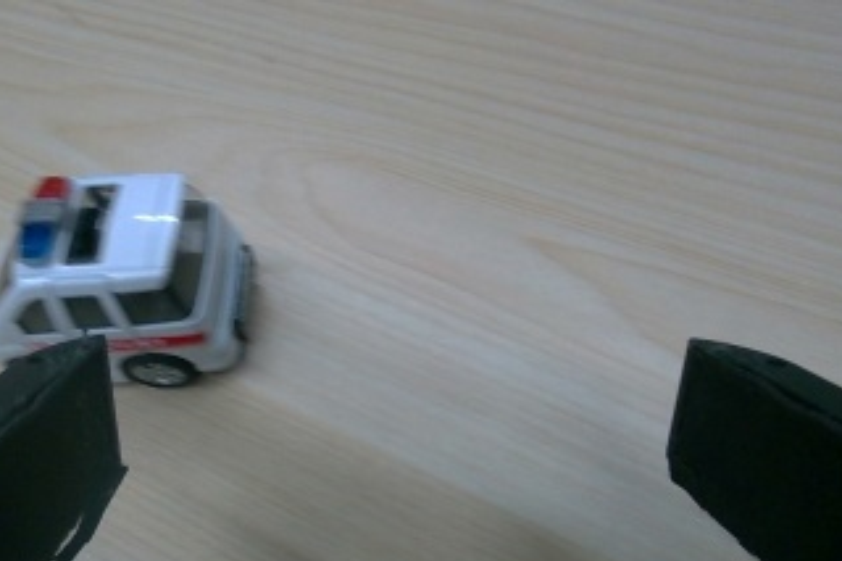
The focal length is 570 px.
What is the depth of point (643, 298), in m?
0.14
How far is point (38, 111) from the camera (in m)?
0.20
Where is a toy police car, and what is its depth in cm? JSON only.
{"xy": [114, 280], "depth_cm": 11.7}
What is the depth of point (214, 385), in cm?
14.1
